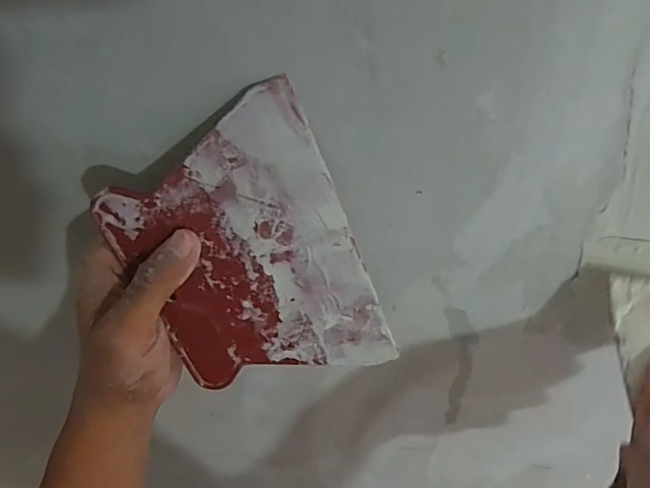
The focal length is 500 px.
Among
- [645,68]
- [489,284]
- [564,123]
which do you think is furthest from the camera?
[489,284]

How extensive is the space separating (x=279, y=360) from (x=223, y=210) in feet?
0.33

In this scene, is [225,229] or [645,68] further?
[225,229]

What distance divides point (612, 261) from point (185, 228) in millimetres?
220

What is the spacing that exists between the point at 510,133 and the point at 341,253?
0.341 feet

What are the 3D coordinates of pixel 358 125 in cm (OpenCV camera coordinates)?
(1.6, -5.6, 23.9)

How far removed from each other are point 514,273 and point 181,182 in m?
0.18

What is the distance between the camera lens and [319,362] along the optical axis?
304 mm

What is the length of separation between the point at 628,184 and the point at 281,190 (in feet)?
0.53

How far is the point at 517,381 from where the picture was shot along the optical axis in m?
0.33

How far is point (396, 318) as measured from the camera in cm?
31.4

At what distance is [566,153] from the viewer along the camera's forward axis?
8.86 inches

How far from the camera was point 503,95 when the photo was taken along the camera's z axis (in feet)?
0.71

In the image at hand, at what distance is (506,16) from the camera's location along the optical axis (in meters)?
0.20

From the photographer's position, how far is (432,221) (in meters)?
0.26

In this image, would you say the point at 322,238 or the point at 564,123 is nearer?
the point at 564,123

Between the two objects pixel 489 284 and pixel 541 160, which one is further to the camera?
pixel 489 284

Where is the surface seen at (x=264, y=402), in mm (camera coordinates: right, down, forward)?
(-49, 129, 408)

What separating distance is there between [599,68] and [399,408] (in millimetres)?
265

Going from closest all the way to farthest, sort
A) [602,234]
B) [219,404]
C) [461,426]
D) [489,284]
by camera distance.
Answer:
[602,234] → [489,284] → [461,426] → [219,404]

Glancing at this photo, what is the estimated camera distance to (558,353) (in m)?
0.30

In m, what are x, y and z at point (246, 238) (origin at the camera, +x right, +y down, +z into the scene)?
(-0.042, -0.003, 0.268)

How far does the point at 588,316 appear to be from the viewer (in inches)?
10.86
